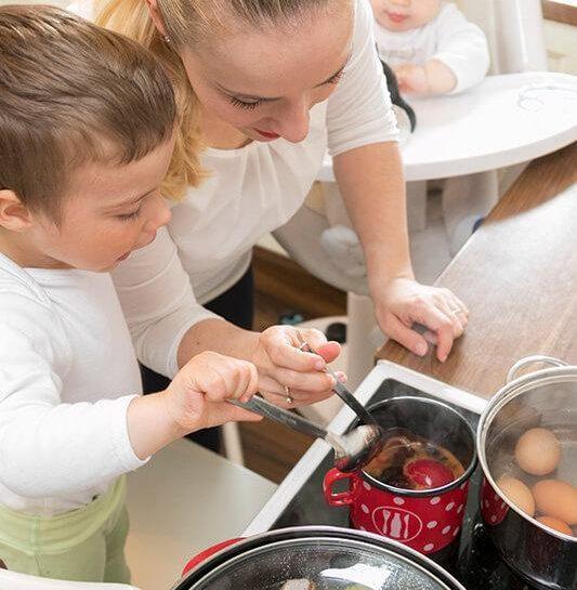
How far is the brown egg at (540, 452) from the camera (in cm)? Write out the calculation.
Endpoints: (537, 427), (537, 476)
Physical size ≈ 3.9 cm
Size in the image = 476 - 427 = 49 px
Focal length ≈ 850 px
Depth = focal length * physical size / size in the image = 850 * 3.9 / 49 = 67.7 cm
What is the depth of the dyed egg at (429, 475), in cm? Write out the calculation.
Endpoints: (403, 473), (453, 473)
Physical size ≈ 4.1 cm
Size in the image = 453 - 403 = 50 px
Depth = focal length * physical size / size in the image = 850 * 4.1 / 50 = 69.7 cm
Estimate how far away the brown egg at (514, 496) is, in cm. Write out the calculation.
Endpoints: (499, 478), (535, 513)
Physical size ≈ 3.9 cm
Size in the image = sqrt((535 - 499)^2 + (513 - 478)^2) = 50 px
Depth = focal length * physical size / size in the image = 850 * 3.9 / 50 = 66.3 cm
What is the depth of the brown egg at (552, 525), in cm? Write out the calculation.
Endpoints: (537, 518), (572, 532)
Physical size ≈ 2.9 cm
Size in the image = sqrt((572 - 537)^2 + (532 - 518)^2) = 38 px
Depth = focal length * physical size / size in the image = 850 * 2.9 / 38 = 64.9 cm
